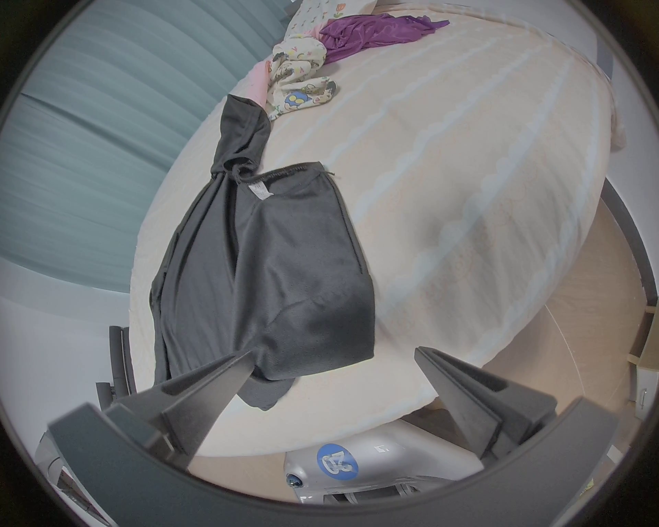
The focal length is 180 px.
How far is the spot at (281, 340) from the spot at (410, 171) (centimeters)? about 18.9cm
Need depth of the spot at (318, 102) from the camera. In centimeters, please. about 22.1cm
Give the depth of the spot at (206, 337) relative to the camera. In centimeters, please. about 21.9cm
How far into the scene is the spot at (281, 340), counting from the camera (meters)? about 0.143m
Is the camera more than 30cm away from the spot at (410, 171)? no
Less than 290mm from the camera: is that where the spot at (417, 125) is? yes
